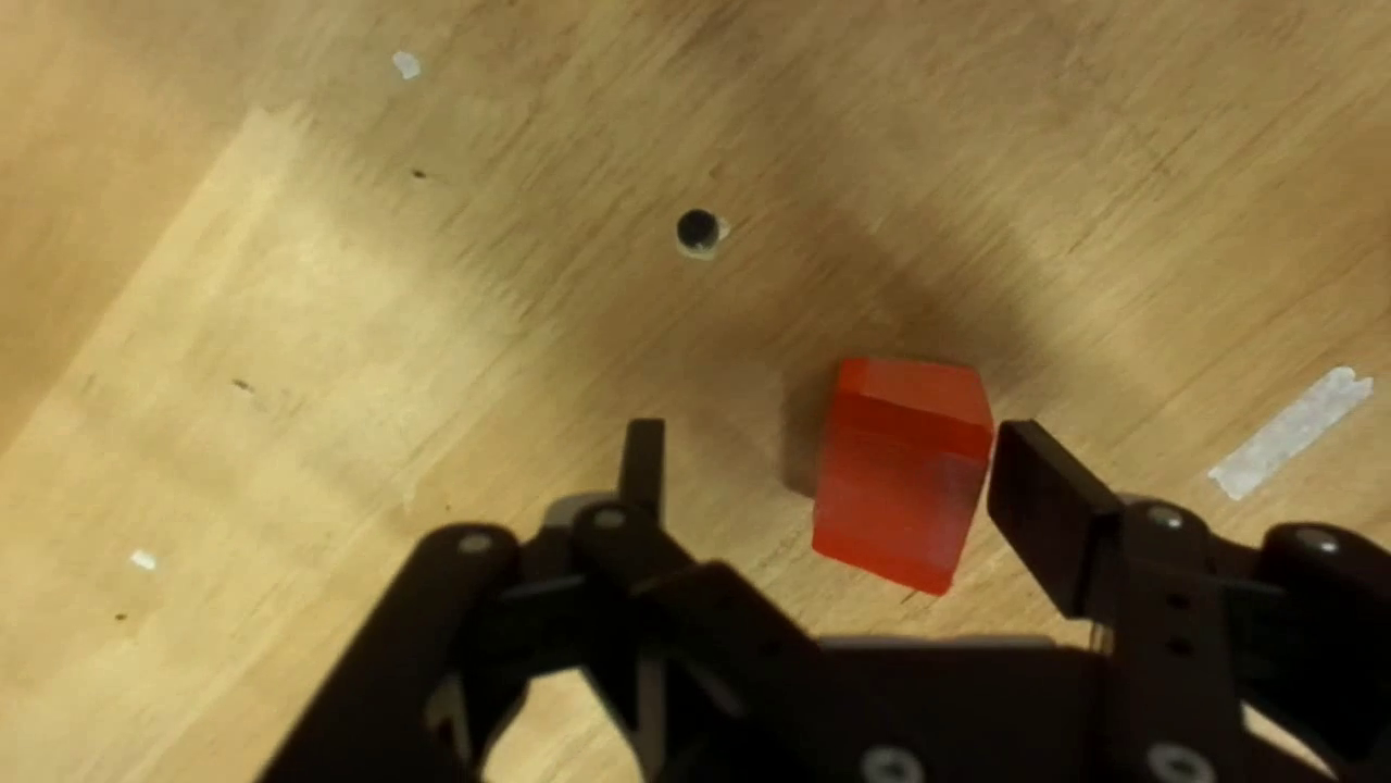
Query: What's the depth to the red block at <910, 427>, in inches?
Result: about 6.3 inches
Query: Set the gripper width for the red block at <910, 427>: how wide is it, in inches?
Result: about 1.3 inches
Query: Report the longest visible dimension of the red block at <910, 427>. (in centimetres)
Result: about 4.9 centimetres
